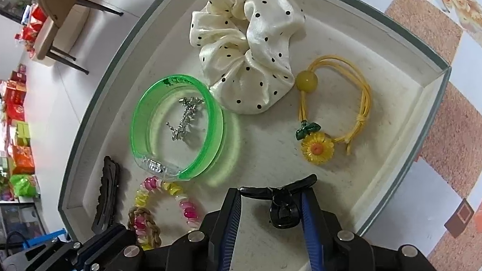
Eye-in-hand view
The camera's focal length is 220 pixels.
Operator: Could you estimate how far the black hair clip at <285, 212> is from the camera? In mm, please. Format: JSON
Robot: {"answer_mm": 116}
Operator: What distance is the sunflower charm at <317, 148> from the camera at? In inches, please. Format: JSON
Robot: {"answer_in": 4.8}
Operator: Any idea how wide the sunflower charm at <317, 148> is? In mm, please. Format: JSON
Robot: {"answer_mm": 19}
